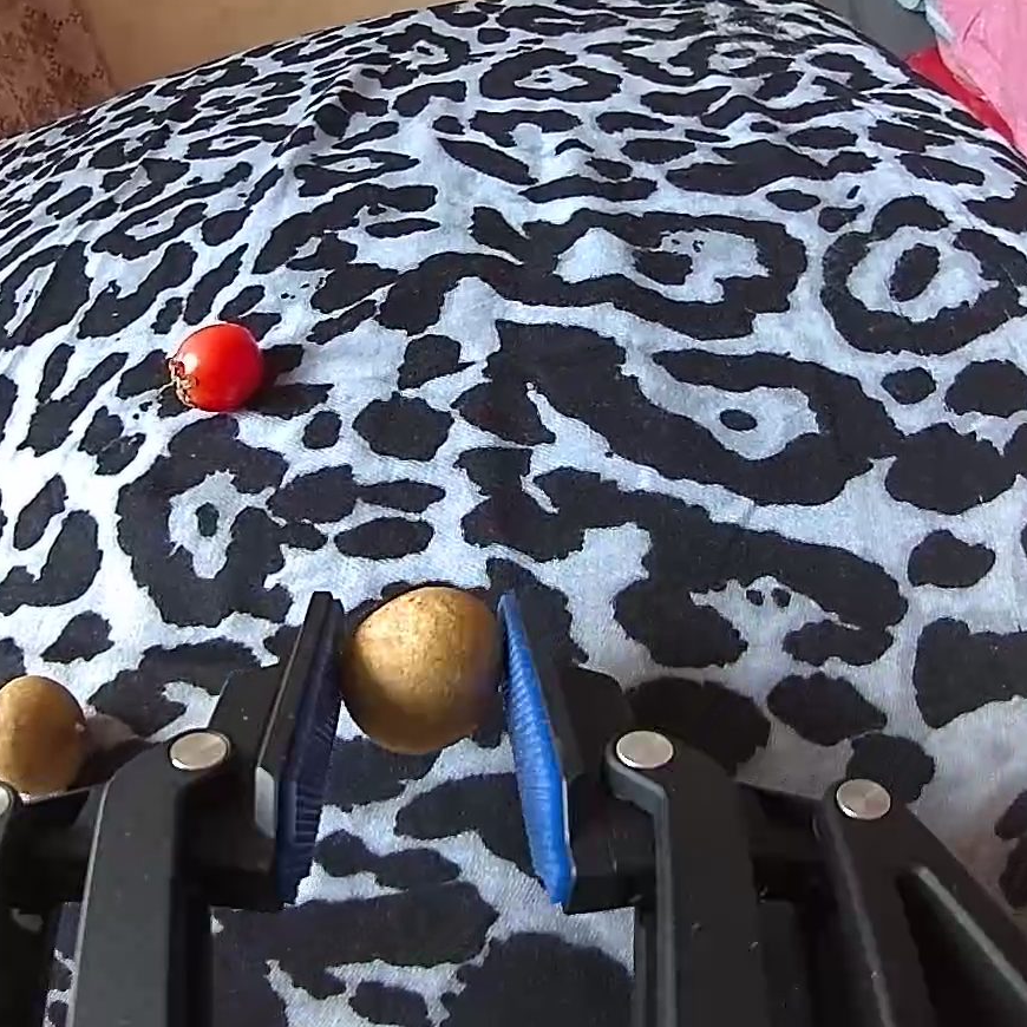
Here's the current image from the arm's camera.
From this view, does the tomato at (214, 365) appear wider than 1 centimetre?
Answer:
yes
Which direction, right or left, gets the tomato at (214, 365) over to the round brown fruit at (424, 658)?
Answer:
right
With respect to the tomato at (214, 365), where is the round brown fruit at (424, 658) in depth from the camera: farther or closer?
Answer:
closer
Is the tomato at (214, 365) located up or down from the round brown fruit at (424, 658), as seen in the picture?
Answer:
up
